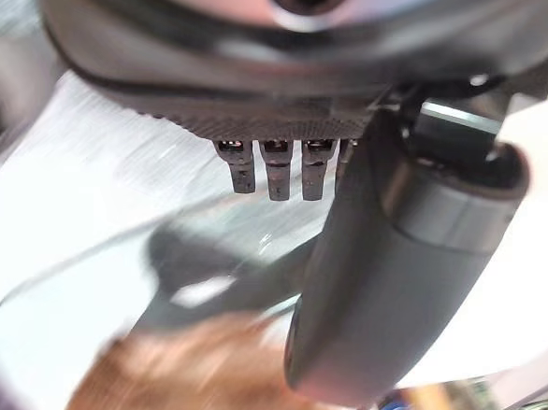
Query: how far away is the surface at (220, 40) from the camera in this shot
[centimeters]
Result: 4.8 cm.
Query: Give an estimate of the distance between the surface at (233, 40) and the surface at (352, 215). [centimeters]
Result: 4.2 cm.
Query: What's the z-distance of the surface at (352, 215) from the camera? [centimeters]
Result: 6.4 cm.
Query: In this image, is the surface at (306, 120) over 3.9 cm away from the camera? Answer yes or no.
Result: Yes.
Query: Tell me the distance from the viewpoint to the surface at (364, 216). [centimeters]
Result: 6.0 cm.
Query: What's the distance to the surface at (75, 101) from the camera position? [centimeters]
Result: 55.8 cm.
